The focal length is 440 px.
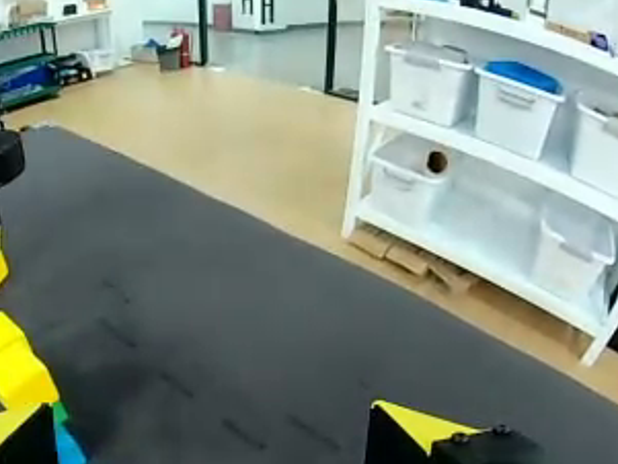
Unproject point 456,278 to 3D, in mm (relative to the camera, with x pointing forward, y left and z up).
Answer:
(1577, -565, -166)

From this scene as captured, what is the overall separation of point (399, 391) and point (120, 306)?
24.8 cm

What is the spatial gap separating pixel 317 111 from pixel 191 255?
291.8 cm

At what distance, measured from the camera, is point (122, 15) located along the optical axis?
3877 mm

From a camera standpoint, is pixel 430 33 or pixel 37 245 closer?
pixel 37 245

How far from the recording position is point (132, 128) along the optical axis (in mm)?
2709

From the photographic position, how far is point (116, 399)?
0.28 m

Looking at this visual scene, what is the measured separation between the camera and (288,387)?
1.013 ft

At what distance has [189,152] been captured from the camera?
7.944 feet

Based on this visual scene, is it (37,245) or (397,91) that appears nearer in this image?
(37,245)

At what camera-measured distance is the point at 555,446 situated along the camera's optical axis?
0.908 ft

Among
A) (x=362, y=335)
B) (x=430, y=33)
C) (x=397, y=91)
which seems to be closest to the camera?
(x=362, y=335)

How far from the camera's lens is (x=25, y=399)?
179mm

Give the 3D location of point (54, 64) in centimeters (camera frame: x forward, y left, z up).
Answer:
(329.0, 226.1, 160.5)

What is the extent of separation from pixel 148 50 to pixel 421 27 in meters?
3.51

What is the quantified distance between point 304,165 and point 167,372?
2148 mm

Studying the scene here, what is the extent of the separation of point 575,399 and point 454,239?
1.29m

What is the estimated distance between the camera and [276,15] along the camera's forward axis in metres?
3.55

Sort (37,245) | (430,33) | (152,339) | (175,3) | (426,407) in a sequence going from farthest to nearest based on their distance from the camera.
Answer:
(175,3) > (430,33) > (37,245) > (152,339) > (426,407)

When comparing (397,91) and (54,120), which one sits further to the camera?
(54,120)

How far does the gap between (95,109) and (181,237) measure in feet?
10.28

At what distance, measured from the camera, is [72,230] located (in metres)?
0.44

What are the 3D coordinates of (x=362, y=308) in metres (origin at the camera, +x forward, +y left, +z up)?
(0.389, -0.049, -0.069)
